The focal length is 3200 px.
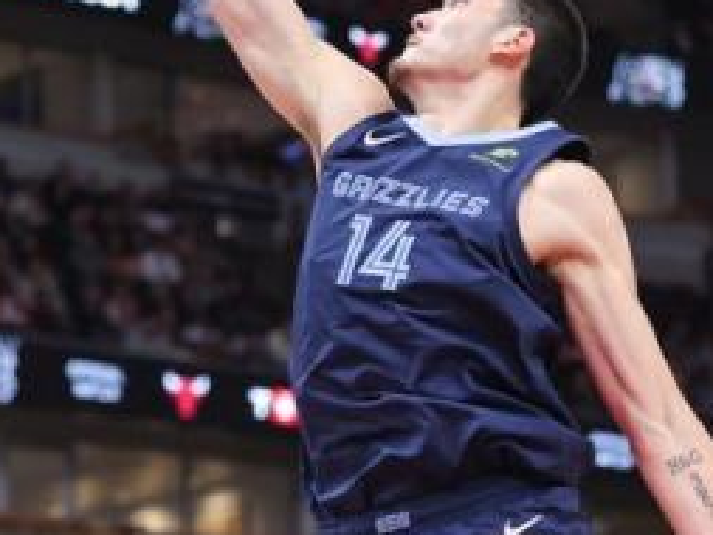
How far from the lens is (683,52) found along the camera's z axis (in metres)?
36.6

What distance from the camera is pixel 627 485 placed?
111 ft

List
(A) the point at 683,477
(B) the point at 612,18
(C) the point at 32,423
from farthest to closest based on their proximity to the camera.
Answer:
(B) the point at 612,18, (C) the point at 32,423, (A) the point at 683,477

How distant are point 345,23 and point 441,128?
28238 mm

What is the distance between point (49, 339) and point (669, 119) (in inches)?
478

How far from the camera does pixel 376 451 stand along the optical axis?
5.05 m

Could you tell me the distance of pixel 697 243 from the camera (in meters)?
36.0

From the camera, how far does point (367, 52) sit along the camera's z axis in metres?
33.1

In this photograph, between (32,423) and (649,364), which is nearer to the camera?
(649,364)

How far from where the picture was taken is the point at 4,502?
30.8 m

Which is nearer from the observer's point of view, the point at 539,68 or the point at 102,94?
the point at 539,68

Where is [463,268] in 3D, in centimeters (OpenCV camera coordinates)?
(17, 0, 512)

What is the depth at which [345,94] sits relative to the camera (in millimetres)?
5528

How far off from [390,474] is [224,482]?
27.4 metres

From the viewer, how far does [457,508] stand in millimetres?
5004

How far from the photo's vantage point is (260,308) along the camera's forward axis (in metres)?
31.2

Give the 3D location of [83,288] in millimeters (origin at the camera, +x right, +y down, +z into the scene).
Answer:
(-2504, 191, 29639)

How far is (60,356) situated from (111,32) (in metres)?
7.39

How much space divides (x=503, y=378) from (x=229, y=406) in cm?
2415

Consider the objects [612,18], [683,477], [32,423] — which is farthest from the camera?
[612,18]

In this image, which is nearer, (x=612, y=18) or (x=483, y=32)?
(x=483, y=32)

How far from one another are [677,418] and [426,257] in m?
0.48

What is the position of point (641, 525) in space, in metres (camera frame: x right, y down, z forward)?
(3.15, 2.86, 35.46)
